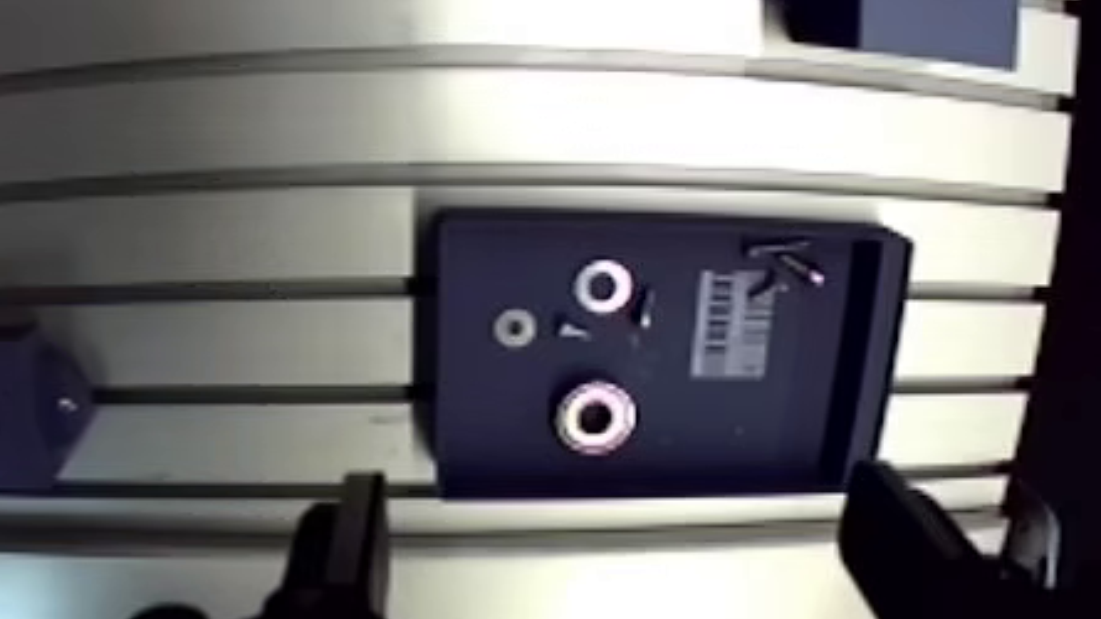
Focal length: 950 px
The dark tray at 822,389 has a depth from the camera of 17.0 inches.
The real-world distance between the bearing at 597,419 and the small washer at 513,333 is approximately 2.3 inches.
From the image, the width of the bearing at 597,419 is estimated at 1.5 inches.
